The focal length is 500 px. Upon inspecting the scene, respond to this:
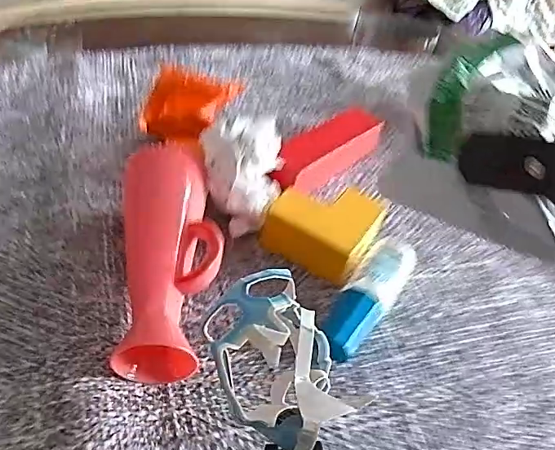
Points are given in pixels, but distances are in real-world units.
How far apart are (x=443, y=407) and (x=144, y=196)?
0.139m

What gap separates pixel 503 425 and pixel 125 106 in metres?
0.256

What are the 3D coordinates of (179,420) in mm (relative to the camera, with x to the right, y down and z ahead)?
(-33, 63, 154)

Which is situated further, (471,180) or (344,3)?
(344,3)

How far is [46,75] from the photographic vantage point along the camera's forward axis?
29.8cm

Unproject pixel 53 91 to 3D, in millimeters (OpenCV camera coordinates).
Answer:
(-137, -88, 284)

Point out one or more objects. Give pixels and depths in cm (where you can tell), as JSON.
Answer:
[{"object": "crumpled white paper ball", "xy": [241, 157], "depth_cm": 20.7}, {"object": "red block", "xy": [331, 145], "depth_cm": 24.9}, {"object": "blue-and-white tube", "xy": [368, 296], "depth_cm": 18.5}, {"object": "orange wrapper", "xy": [184, 100], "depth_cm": 24.2}, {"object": "thin blue-and-white plastic carrier ring", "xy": [262, 328]}, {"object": "pink toy horn", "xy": [164, 247], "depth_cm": 17.4}]

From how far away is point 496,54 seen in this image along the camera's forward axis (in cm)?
17.7

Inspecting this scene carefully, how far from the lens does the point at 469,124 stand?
0.556 ft

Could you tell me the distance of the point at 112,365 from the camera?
0.155 m

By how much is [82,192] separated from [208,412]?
0.122 meters

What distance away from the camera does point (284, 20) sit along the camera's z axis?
4.736 feet

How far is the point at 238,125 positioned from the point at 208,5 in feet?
4.353

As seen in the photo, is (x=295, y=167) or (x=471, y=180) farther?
(x=295, y=167)

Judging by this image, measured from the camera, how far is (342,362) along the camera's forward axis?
0.594 feet

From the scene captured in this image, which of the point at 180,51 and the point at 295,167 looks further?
the point at 180,51

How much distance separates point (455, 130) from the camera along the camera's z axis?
0.172 m

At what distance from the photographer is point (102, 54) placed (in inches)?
12.76
